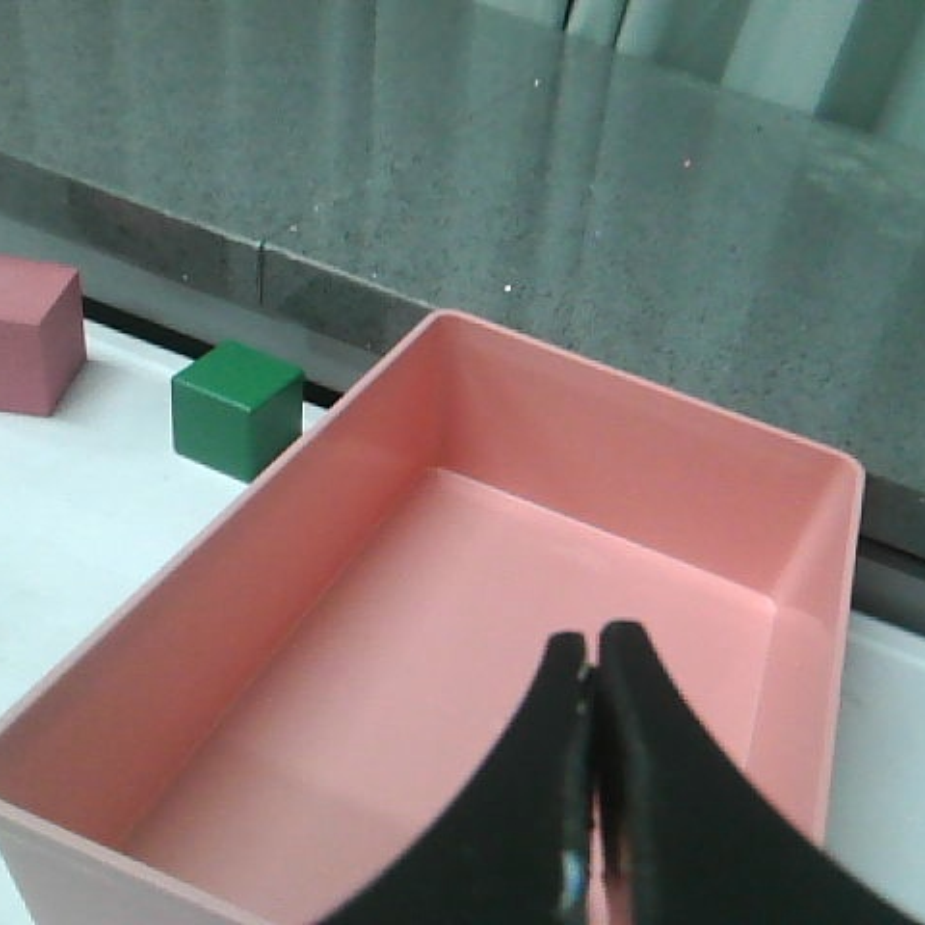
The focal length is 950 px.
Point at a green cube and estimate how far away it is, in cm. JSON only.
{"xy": [237, 399], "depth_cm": 49.7}
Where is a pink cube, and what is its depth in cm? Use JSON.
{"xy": [31, 342], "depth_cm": 49.6}
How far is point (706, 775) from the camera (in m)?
0.080
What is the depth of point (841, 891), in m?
0.063
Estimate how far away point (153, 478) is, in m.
0.507
